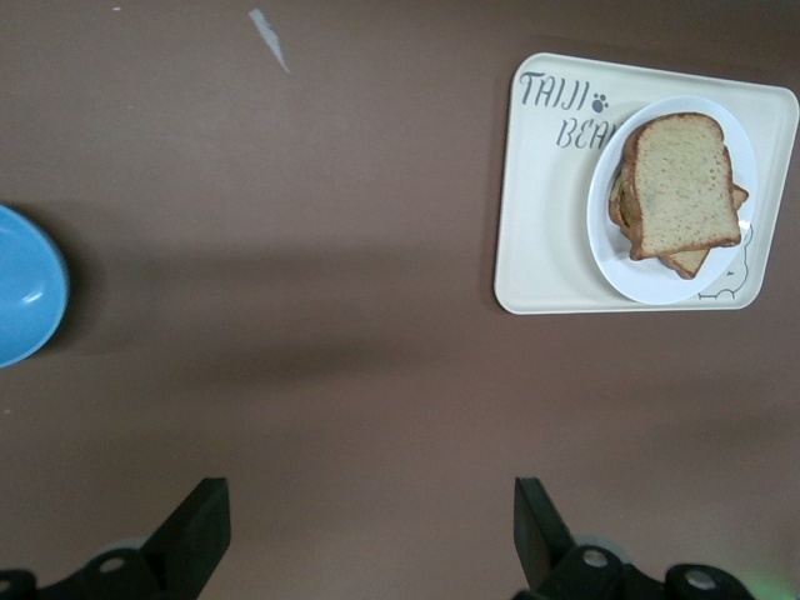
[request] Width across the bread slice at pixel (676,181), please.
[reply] 112 millimeters
